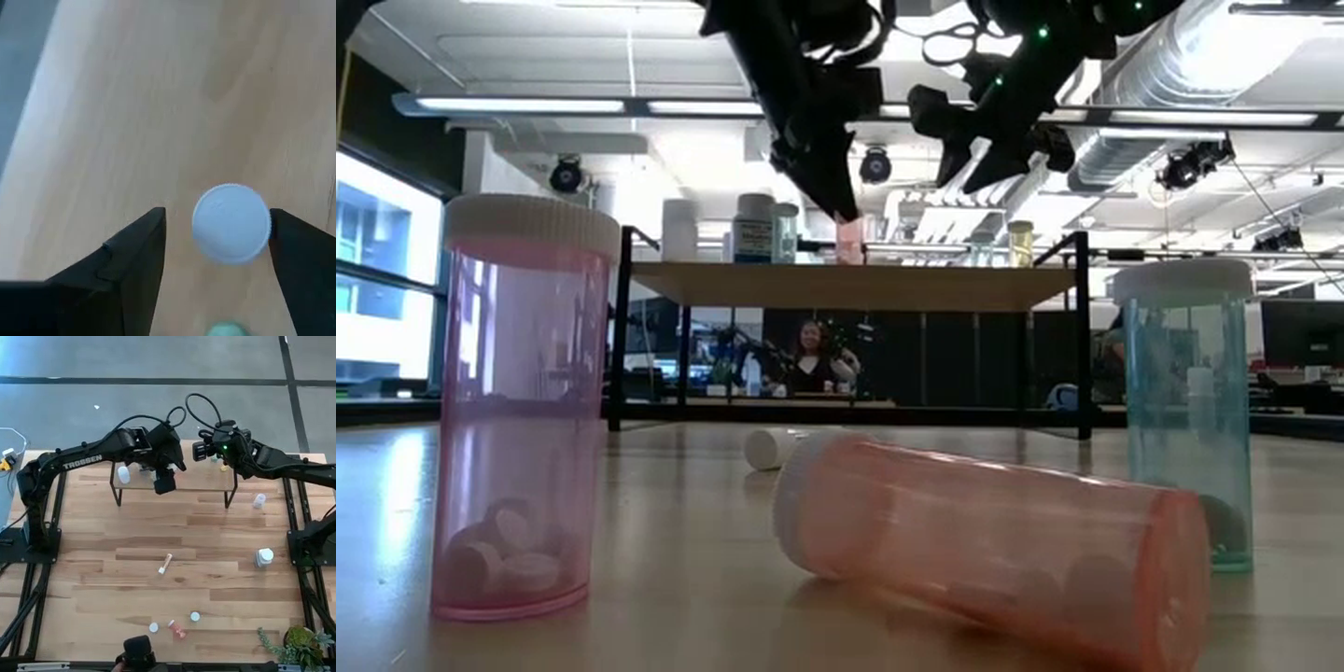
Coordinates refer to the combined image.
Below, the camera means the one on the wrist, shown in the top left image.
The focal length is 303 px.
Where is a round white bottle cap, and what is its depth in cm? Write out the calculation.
Location: (231, 222)
Endpoints: (191, 224), (271, 224)
Apparent span = 271 - 191 = 80 px
Real span ≈ 2.6 cm
Distance from the camera = focal length × real span / apparent span = 303 × 2.6 / 80 = 9.8 cm
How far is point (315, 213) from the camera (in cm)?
15.3
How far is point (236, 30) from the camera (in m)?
0.178
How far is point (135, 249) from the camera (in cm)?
7.2
